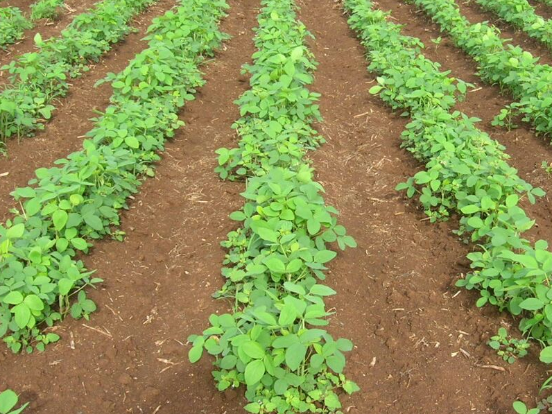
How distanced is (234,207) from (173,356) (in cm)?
158

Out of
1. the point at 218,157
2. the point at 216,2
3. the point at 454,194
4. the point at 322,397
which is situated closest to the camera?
the point at 322,397

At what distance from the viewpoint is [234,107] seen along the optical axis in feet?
21.2

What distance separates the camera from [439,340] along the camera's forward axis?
324cm

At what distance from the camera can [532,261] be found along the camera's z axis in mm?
2899

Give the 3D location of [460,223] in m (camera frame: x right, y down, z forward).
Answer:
(1.49, 0.14, 3.92)

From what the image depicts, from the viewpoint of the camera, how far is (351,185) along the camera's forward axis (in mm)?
4892

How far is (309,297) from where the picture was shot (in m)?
2.84

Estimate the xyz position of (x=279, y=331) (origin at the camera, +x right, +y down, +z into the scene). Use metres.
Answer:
(0.03, 0.69, 2.93)

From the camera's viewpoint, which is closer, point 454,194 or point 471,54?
point 454,194

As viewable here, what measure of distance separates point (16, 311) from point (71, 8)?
28.1 feet

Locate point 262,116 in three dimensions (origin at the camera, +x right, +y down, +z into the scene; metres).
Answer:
(-0.13, -0.95, 5.20)

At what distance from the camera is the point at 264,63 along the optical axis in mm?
6154

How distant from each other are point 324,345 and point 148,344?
122 cm

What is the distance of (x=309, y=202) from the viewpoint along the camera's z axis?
3709mm

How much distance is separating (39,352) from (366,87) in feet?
17.1

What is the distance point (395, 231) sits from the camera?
424cm

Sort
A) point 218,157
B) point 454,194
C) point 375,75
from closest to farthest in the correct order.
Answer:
point 454,194 < point 218,157 < point 375,75

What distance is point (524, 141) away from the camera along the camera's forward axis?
541 centimetres

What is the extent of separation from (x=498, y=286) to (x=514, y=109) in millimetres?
3627

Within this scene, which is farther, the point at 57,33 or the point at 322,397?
the point at 57,33

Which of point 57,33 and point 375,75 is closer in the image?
point 375,75

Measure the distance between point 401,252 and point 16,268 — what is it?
2644 millimetres
